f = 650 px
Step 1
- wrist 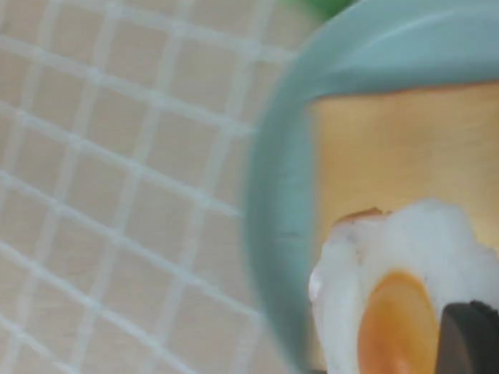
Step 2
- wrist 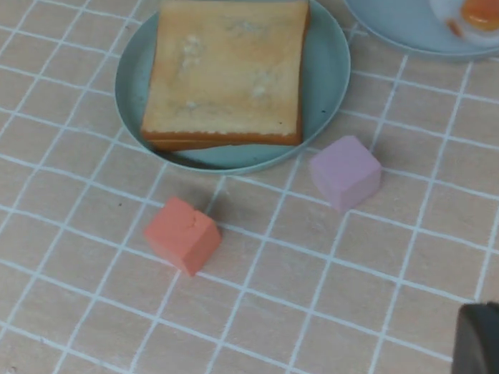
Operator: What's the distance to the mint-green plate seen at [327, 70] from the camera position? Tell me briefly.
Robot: 52.0 cm from the camera.
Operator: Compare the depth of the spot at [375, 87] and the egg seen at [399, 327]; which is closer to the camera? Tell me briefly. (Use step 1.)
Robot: Should be the egg seen at [399, 327].
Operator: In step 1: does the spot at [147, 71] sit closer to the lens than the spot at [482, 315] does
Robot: No
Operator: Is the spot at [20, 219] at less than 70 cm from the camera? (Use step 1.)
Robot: Yes
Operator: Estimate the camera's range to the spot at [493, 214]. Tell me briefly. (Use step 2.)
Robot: 44.7 cm, roughly.
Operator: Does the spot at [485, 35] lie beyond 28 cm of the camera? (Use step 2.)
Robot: Yes
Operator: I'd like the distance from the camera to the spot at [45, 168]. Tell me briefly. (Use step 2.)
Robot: Roughly 51.8 cm.
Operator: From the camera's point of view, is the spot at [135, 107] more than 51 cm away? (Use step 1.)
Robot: No
